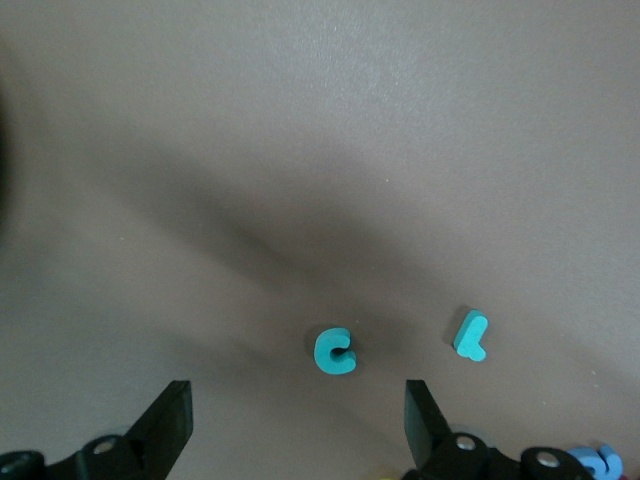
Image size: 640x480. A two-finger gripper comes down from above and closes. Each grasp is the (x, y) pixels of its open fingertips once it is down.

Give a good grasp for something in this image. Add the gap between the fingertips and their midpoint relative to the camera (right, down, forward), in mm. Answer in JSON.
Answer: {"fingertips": [[435, 333], [501, 332]], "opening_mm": 36, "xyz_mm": [80, 49, 213]}

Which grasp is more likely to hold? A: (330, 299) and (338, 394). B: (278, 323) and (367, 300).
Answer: A

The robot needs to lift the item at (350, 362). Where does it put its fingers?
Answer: [[296, 355], [372, 343]]

